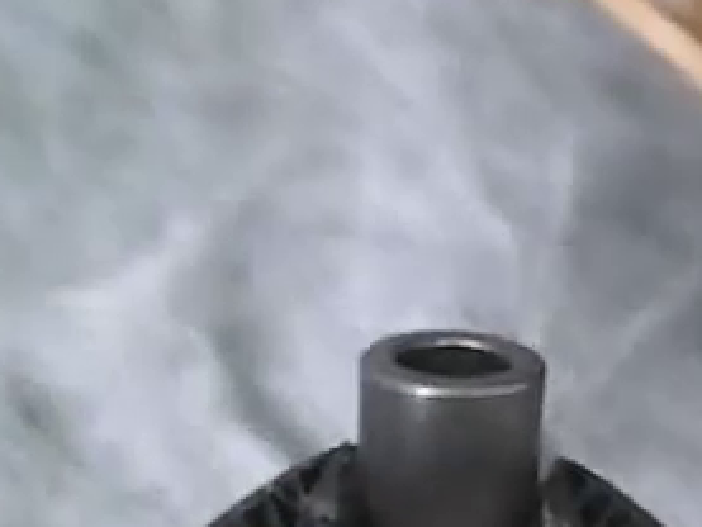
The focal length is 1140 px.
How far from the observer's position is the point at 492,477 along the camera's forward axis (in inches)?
4.40

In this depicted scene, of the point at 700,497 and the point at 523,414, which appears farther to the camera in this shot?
the point at 700,497

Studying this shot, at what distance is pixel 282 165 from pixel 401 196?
17 millimetres

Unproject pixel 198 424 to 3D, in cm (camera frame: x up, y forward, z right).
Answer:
(-2.3, 17.0, -2.2)

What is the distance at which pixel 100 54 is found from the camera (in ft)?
0.522

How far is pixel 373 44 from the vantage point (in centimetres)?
15.3

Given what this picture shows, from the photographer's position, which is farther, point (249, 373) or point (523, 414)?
point (249, 373)

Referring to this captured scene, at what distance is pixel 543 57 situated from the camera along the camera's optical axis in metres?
0.149

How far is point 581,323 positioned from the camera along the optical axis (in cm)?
15.6

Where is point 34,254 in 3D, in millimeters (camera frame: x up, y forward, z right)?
(1, 167, -43)

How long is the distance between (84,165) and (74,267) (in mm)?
15

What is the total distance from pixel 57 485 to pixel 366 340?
0.168ft

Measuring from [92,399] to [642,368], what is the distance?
79mm

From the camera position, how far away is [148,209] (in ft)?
0.536

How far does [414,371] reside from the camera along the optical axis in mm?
112

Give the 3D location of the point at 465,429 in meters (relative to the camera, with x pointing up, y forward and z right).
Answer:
(-0.016, 0.110, 0.011)

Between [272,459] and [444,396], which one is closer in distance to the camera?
[444,396]

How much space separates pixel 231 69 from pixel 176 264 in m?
0.028

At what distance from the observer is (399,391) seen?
11.0 centimetres

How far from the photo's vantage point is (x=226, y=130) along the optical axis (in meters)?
0.159
